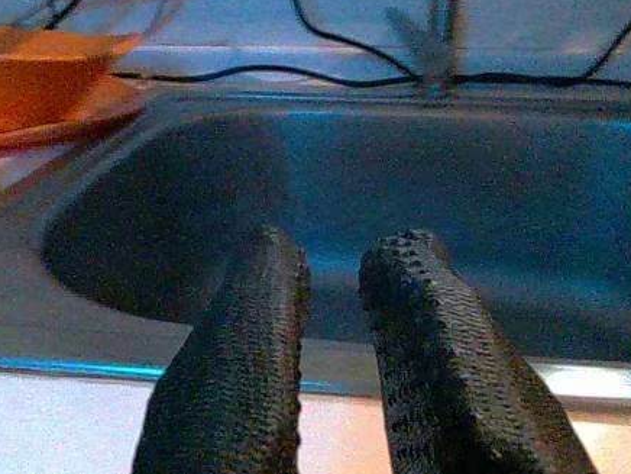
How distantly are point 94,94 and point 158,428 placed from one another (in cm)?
43.8

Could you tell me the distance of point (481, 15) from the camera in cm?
51.7

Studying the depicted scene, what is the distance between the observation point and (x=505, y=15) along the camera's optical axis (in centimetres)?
51.4

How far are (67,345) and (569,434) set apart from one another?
0.568 ft

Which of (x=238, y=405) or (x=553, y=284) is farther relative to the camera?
(x=553, y=284)

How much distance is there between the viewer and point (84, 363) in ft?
0.617

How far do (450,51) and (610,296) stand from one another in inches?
9.72

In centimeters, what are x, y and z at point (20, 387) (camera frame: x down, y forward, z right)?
(4.8, 18.4, -9.4)

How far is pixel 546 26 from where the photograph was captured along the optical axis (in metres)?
0.515

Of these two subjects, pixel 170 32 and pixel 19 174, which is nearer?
pixel 19 174

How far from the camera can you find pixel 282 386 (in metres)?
0.065

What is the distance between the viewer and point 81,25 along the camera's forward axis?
556 mm

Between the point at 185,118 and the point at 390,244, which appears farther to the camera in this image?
the point at 185,118

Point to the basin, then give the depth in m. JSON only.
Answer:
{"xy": [440, 218], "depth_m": 0.502}

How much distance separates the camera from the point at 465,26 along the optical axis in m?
0.523

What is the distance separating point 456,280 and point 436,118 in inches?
16.21

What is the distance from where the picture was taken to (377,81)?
1.784 ft

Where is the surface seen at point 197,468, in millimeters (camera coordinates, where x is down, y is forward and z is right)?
(23, 57, -12)
